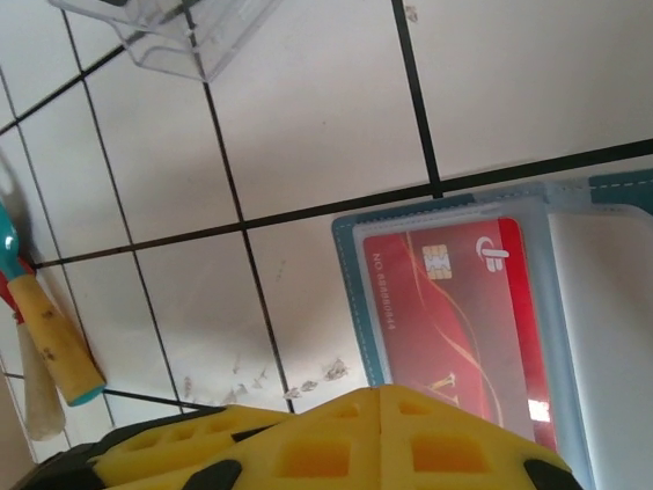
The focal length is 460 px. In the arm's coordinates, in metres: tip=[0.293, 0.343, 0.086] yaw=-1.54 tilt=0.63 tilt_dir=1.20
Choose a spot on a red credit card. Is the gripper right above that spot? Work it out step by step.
Red credit card: at (452, 286)
Where the gripper would land: (485, 316)
Error right in the image ≈ -0.011 m
Error up in the image ≈ 0.008 m
Image right, in the arm's axes = (cos(yaw), sin(yaw)) = (cos(-1.54), sin(-1.54)) = (0.031, -1.000)
Image up, in the arm's axes = (-sin(yaw), cos(yaw)) = (1.000, 0.031)
Move = error right · image right + error up · image up = -0.011 · (0.031, -1.000) + 0.008 · (1.000, 0.031) = (0.008, 0.011) m
Target = tip + move = (0.293, 0.343) + (0.008, 0.011) = (0.301, 0.354) m
Length of the move = √(0.008² + 0.011²) = 0.014 m
Lined up (within 0.02 m)? 0.014 < 0.02, so yes
